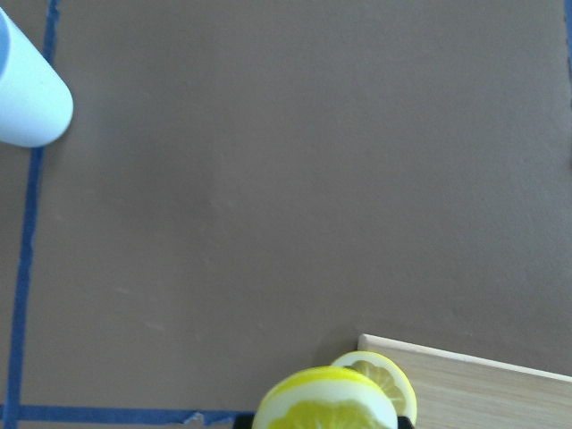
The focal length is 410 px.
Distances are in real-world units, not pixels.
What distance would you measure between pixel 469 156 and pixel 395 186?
58 mm

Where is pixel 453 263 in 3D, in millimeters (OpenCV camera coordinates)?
(116, 35, 287)

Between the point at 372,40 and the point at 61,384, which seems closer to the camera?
the point at 61,384

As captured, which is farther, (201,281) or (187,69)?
(187,69)

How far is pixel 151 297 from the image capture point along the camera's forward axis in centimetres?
28.7

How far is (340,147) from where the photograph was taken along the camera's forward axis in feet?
0.985

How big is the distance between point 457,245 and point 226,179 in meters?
0.169

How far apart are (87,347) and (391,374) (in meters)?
0.203

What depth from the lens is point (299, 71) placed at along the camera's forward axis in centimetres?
30.9

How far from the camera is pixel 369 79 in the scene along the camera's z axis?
0.307 meters

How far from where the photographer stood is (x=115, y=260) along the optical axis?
291 millimetres

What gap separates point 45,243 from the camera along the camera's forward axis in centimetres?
29.3

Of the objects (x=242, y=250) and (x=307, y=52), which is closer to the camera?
(x=242, y=250)

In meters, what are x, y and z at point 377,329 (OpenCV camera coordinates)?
(0.062, 0.079, 0.281)

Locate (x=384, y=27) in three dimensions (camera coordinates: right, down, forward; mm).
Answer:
(74, -141, 313)

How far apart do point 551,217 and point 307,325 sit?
0.616 ft

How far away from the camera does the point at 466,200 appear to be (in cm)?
29.3

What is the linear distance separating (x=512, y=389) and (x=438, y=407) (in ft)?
0.162

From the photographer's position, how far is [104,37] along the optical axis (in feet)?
1.034

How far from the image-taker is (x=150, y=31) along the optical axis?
0.315m

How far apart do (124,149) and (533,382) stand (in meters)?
0.320
